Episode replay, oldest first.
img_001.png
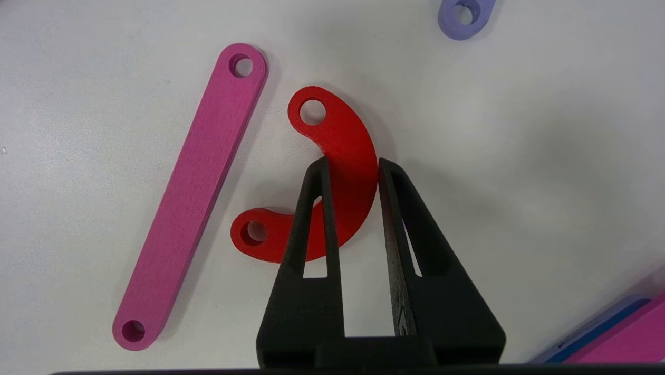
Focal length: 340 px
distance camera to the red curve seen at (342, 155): 12.2 cm.
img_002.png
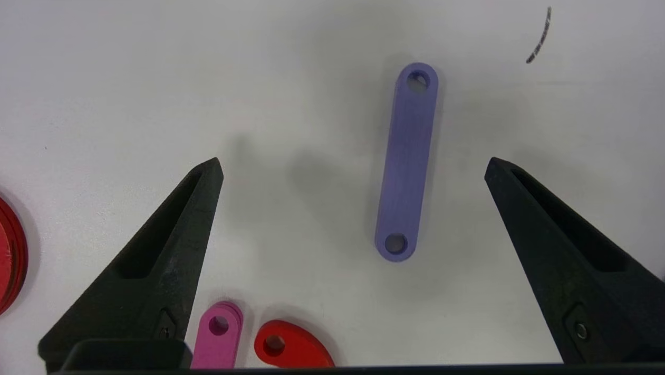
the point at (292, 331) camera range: 15.2 cm.
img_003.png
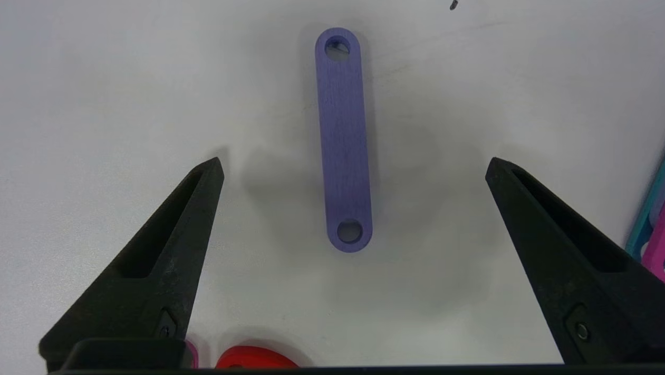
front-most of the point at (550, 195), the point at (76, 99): The point at (550, 195).
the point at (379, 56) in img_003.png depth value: 14.1 cm.
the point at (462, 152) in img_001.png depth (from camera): 13.7 cm.
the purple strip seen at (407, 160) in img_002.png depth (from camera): 14.8 cm.
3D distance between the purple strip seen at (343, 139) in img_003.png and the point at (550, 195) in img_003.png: 7.1 cm.
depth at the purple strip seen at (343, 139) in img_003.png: 13.2 cm.
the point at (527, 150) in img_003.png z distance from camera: 14.3 cm.
